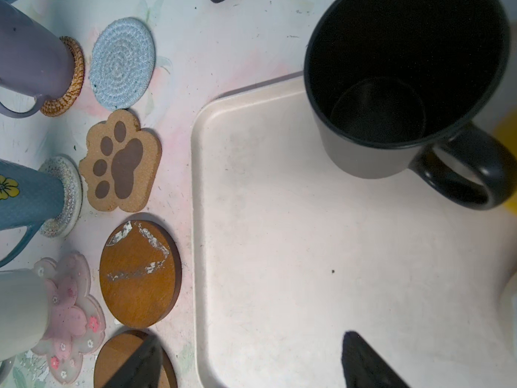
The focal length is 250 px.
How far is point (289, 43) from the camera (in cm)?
23.8
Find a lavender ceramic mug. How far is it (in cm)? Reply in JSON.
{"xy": [13, 50], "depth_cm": 28.2}
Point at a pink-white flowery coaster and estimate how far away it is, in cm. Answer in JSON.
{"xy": [71, 317], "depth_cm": 32.6}
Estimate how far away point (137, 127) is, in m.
0.299
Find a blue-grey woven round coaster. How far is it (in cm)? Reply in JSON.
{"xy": [121, 61], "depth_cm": 31.5}
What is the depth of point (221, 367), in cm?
24.3
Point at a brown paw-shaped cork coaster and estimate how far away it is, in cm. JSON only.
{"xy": [121, 160], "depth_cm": 30.4}
